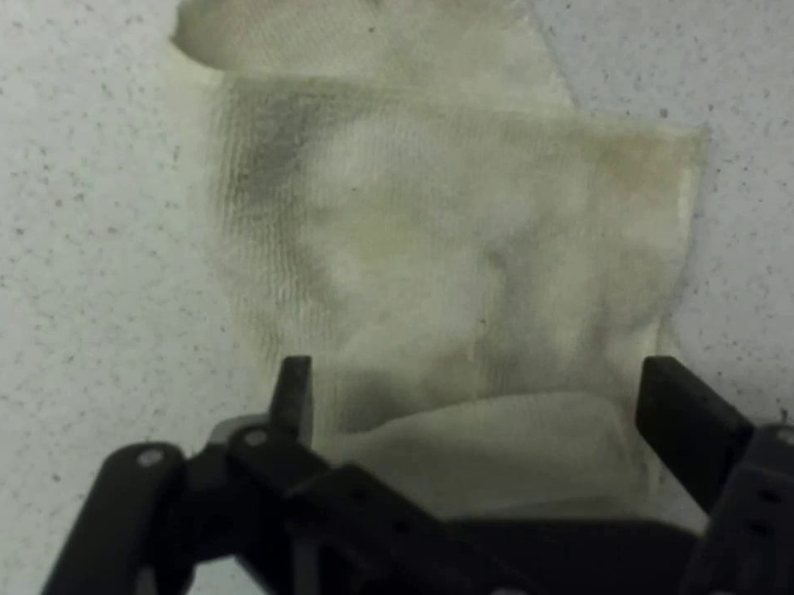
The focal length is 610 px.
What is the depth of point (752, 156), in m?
0.20
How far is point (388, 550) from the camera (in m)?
0.08
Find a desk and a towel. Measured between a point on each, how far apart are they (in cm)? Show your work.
Desk: at (6, 249), depth ≈ 18.5 cm
Towel: at (452, 240), depth ≈ 18.7 cm
Offset across the image ≈ 13.6 cm
Depth offset = 18.7 - 18.5 = 0.2 cm
Straight-line distance = √(offset across the image² + depth offset²) = √(13.6² + 0.2²) = 13.6 cm
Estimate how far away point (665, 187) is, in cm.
19.3
